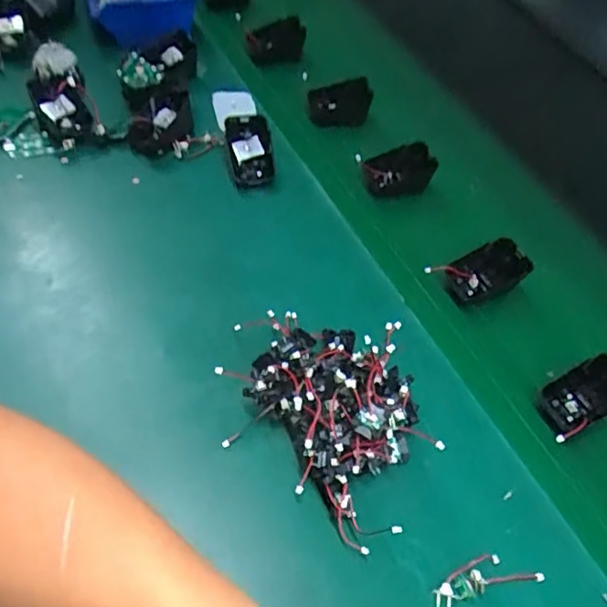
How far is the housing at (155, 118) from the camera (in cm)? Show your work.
Endpoints: (160, 92), (160, 156)
Real span ≈ 6.5 cm
Span in pixels = 156 - 92 = 64 px
Focal length ≈ 600 px
Depth = focal length × real span / span in pixels = 600 × 6.5 / 64 = 60.9 cm
